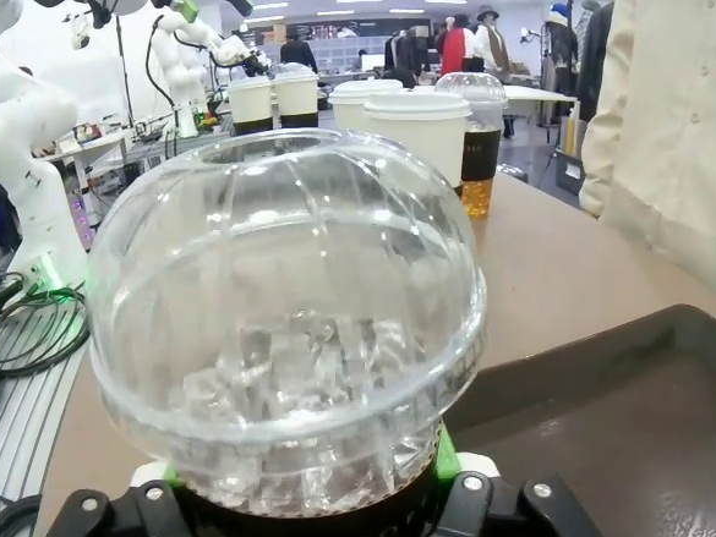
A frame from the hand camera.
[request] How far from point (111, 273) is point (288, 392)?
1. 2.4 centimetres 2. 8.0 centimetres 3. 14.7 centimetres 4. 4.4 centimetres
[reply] 4. 4.4 centimetres
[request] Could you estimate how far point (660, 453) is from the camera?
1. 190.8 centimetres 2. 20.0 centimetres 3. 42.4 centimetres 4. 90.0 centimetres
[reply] 2. 20.0 centimetres
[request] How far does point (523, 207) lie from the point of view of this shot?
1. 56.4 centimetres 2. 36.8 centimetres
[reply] 1. 56.4 centimetres
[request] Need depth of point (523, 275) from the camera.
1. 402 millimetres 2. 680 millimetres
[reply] 1. 402 millimetres
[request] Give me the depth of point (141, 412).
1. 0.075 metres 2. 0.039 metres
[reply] 1. 0.075 metres
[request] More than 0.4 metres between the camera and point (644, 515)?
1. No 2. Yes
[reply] 1. No
